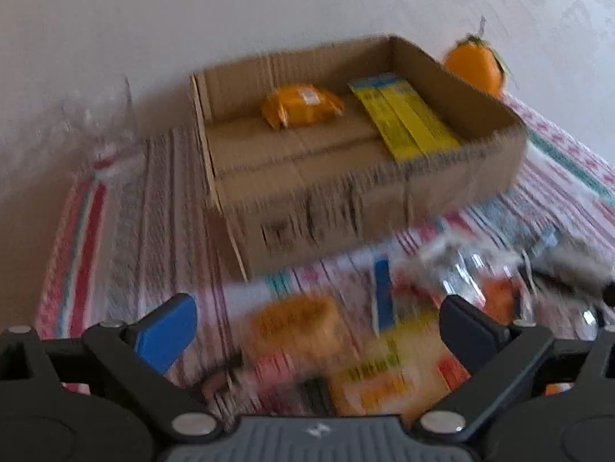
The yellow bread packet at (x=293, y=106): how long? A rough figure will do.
It measures roughly 86 millimeters.
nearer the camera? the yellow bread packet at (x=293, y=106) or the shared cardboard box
It looks like the shared cardboard box is nearer.
